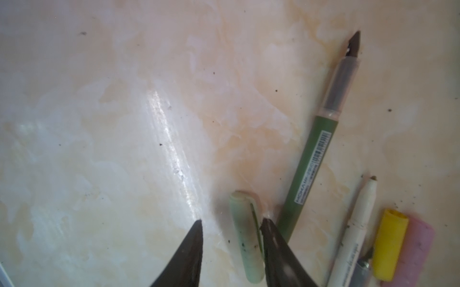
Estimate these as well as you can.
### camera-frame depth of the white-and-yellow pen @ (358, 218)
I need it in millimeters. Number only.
100

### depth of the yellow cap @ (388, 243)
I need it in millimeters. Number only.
100

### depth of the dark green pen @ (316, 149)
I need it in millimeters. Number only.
89

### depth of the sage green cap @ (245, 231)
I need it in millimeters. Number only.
101

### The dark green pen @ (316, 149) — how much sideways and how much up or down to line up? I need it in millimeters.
right by 48 / up by 41

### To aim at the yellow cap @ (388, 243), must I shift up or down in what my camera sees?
down

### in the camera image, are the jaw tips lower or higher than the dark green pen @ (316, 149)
lower

